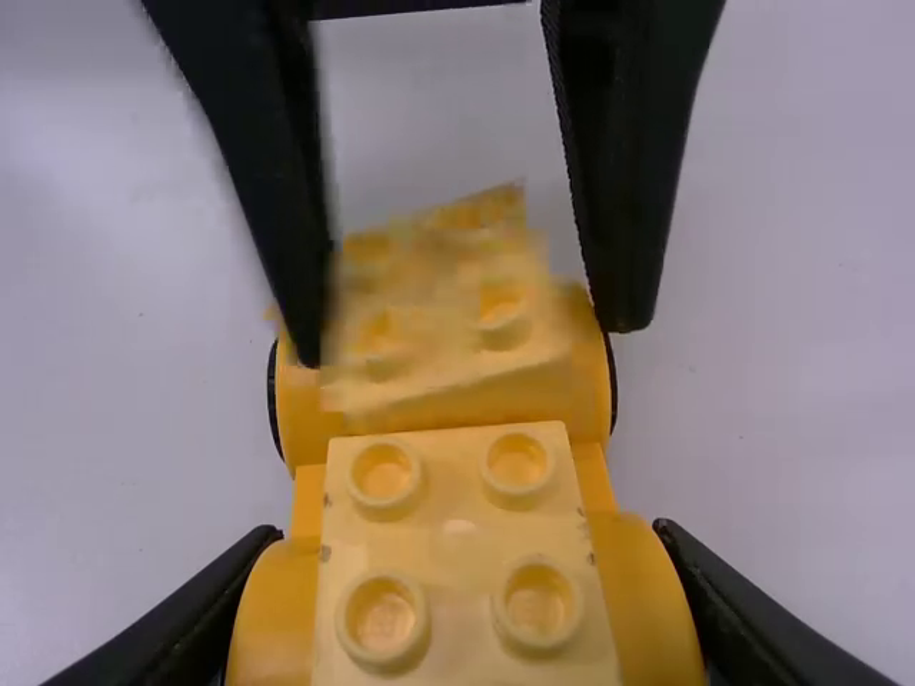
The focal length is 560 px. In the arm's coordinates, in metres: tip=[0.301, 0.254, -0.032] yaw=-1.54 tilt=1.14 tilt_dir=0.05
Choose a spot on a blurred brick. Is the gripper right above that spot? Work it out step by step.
Blurred brick: pixel (445, 306)
Spot straight below the gripper: (463, 554)
Offset right in the image ≈ -0.001 m
Offset up in the image ≈ 0.023 m
Image right, in the arm's axes = (cos(yaw), sin(yaw)) = (cos(-1.54), sin(-1.54)) = (0.031, -1.000)
Image up, in the arm's axes = (-sin(yaw), cos(yaw)) = (1.000, 0.031)
Move = offset right × image right + offset up × image up = -0.001 × (0.031, -1.000) + 0.023 × (1.000, 0.031) = (0.023, 0.002) m
New position = tip + move = (0.301, 0.254) + (0.023, 0.002) = (0.324, 0.256) m
Distance to move = √(0.023² + 0.002²) = 0.023 m
Lined up (within 0.02 m)? 0.023 ≥ 0.02, so no
